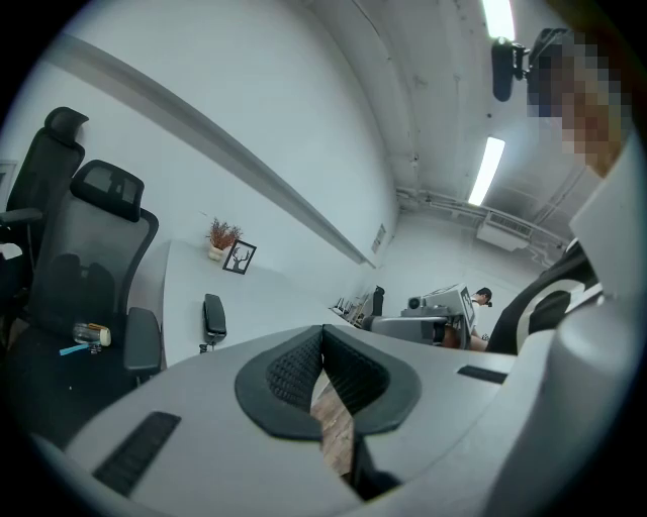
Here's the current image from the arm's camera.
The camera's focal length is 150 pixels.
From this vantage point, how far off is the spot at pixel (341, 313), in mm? It's about 2576mm away.
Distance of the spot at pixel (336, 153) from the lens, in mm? The depth is 1276mm.
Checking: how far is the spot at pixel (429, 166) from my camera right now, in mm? Around 1841mm.
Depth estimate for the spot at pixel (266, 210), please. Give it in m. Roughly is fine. It's about 1.16m away.
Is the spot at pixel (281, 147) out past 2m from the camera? no
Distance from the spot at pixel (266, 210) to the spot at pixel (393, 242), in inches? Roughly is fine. Somewhere around 116in.
